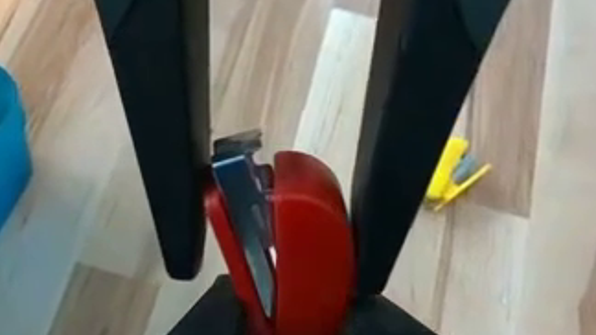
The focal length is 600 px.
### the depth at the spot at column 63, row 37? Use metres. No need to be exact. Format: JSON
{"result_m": 0.34}

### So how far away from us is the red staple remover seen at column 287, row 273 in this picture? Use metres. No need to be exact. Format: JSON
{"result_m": 0.09}

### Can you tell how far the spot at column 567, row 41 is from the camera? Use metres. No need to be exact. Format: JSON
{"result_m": 0.40}

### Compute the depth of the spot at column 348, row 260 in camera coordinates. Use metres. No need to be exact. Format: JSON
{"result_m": 0.09}

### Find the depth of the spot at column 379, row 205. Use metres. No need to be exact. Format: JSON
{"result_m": 0.09}

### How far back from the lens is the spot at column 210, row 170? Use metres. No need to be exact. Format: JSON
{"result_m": 0.10}

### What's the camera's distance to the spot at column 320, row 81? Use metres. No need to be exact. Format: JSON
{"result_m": 0.35}

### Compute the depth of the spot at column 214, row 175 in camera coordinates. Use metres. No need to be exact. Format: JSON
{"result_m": 0.09}

